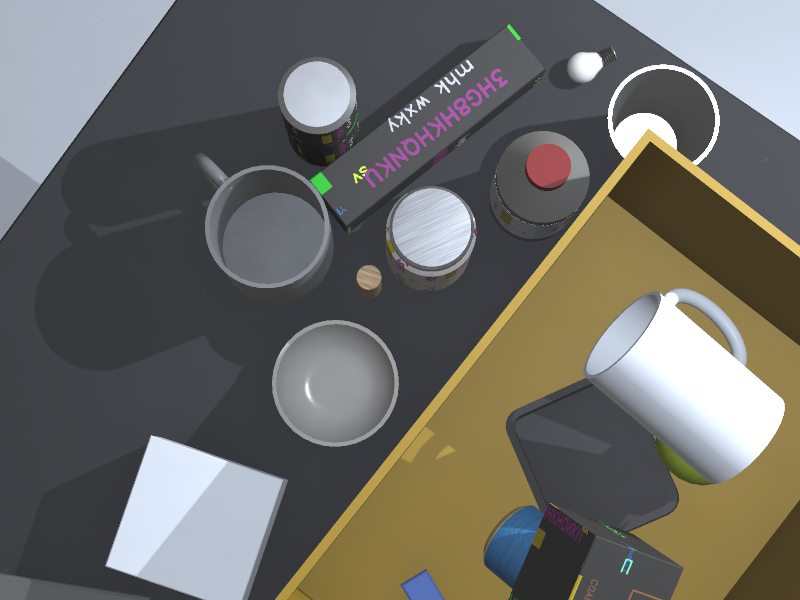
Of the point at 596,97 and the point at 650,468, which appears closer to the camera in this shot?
the point at 650,468

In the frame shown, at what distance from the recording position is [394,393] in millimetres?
1287

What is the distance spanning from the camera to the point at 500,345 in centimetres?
131.8

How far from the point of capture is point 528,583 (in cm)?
115.2

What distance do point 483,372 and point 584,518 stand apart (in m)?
0.187

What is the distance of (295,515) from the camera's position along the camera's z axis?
4.288 ft

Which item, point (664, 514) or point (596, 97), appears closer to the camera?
point (664, 514)

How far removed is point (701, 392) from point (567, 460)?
17.0 cm

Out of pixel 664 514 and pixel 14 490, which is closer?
pixel 664 514

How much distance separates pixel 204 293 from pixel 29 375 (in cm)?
14.2

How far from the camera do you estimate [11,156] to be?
203.5 cm

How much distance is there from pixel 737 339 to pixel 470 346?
225 mm

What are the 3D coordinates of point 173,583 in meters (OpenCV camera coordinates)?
(-0.157, 0.196, 1.235)

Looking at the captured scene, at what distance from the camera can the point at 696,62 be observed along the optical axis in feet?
6.728

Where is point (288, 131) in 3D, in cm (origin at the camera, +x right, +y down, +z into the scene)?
(-7.9, -11.9, 125.6)

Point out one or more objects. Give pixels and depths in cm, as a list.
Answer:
- bowl [335,383]: 131.3 cm
- mug [267,230]: 132.4 cm

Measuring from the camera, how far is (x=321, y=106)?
3.942ft

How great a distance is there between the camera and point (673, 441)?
112.4cm
